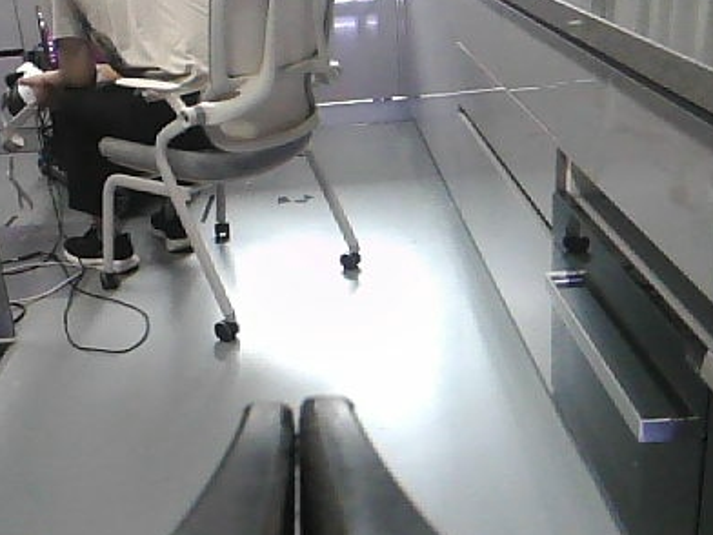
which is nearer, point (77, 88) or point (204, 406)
Point (204, 406).
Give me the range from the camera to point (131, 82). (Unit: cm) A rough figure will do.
203cm.
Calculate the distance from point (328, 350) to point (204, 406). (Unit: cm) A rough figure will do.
33cm.
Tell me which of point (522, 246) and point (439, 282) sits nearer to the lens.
Point (522, 246).
